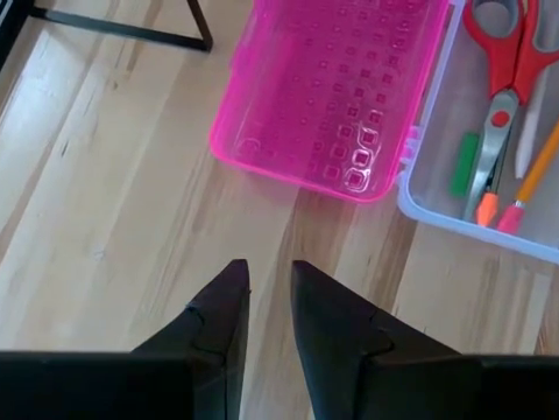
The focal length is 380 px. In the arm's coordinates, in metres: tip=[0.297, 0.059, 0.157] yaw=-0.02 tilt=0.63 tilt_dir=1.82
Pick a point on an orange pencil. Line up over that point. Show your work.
Orange pencil: pixel (509, 225)
Spot straight below the gripper: (302, 299)
Offset right in the picture ≈ 0.139 m
Offset up in the picture ≈ 0.046 m
Picture right, in the arm's axes = (cos(yaw), sin(yaw)) = (cos(-0.02), sin(-0.02)) = (1.000, -0.020)
Picture up, in the arm's axes = (-sin(yaw), cos(yaw)) = (0.020, 1.000)
Move = offset right * picture right + offset up * picture up = 0.139 * (1.000, -0.020) + 0.046 * (0.020, 1.000) = (0.140, 0.043) m
Target = tip + move = (0.297, 0.059) + (0.140, 0.043) = (0.437, 0.102) m
Length of the move = sqrt(0.140^2 + 0.043^2) = 0.146 m
Lined up before moving (within 0.02 m)? 0.146 >= 0.02, so no
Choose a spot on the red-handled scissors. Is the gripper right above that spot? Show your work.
Red-handled scissors: pixel (519, 57)
Spot straight below the gripper: (302, 299)
Offset right in the picture ≈ 0.158 m
Offset up in the picture ≈ 0.161 m
Picture right, in the arm's axes = (cos(yaw), sin(yaw)) = (cos(-0.02), sin(-0.02)) = (1.000, -0.020)
Picture up, in the arm's axes = (-sin(yaw), cos(yaw)) = (0.020, 1.000)
Move = offset right * picture right + offset up * picture up = 0.158 * (1.000, -0.020) + 0.161 * (0.020, 1.000) = (0.161, 0.158) m
Target = tip + move = (0.297, 0.059) + (0.161, 0.158) = (0.458, 0.217) m
Length of the move = sqrt(0.161^2 + 0.158^2) = 0.226 m
Lined up (within 0.02 m)? 0.226 >= 0.02, so no
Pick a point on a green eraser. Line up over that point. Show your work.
Green eraser: pixel (469, 140)
Spot straight below the gripper: (302, 299)
Offset right in the picture ≈ 0.123 m
Offset up in the picture ≈ 0.108 m
Picture right, in the arm's axes = (cos(yaw), sin(yaw)) = (cos(-0.02), sin(-0.02)) = (1.000, -0.020)
Picture up, in the arm's axes = (-sin(yaw), cos(yaw)) = (0.020, 1.000)
Move = offset right * picture right + offset up * picture up = 0.123 * (1.000, -0.020) + 0.108 * (0.020, 1.000) = (0.125, 0.106) m
Target = tip + move = (0.297, 0.059) + (0.125, 0.106) = (0.422, 0.165) m
Length of the move = sqrt(0.125^2 + 0.106^2) = 0.164 m
Lined up before moving (within 0.02 m)? 0.164 >= 0.02, so no
